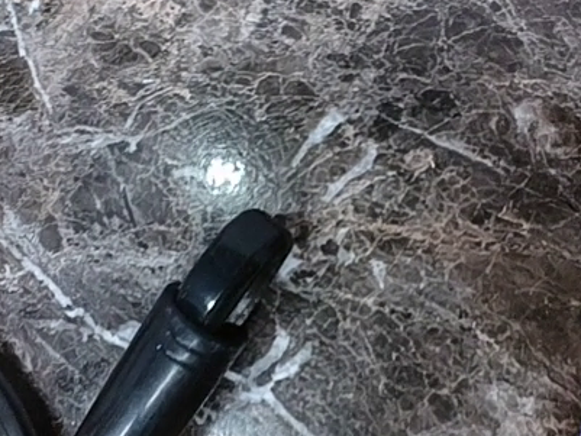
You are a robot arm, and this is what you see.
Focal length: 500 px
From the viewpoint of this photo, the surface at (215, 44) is 0.173 meters away.
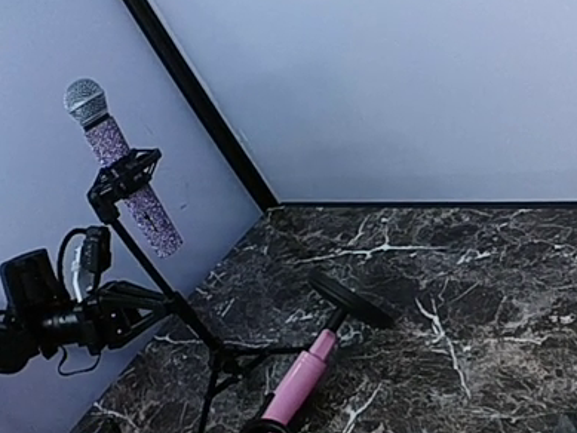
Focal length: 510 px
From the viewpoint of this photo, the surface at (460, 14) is 0.520 meters away.
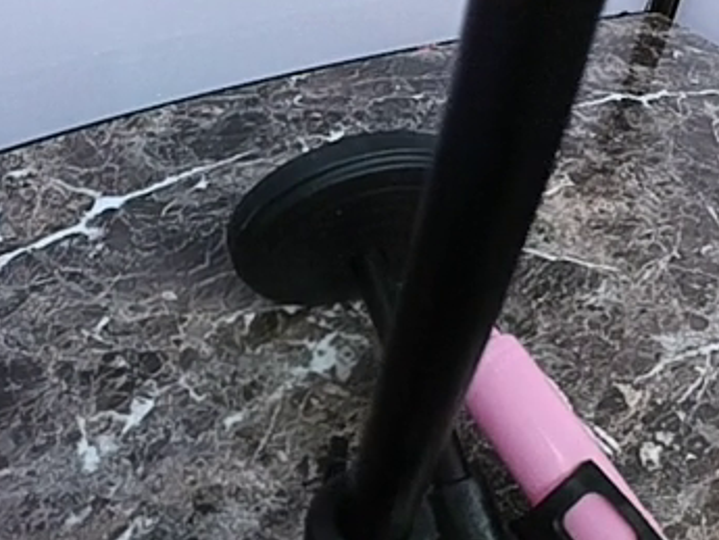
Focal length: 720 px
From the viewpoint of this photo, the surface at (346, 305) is 0.355 meters away.
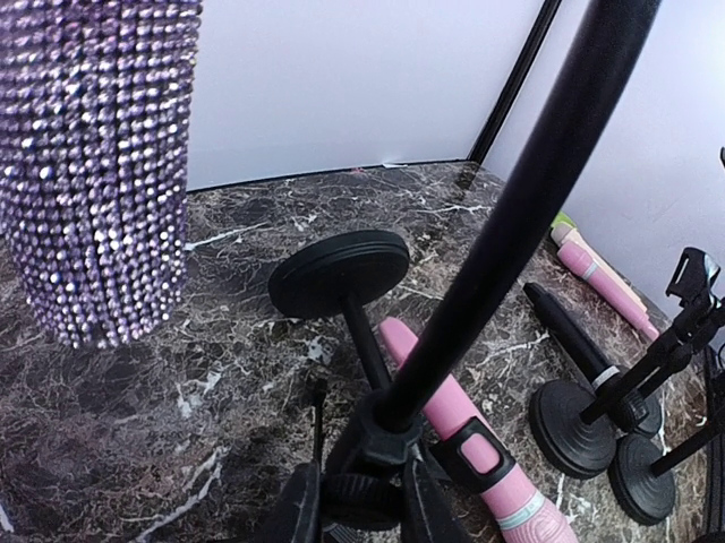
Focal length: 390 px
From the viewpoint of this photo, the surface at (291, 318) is 0.328 meters away.
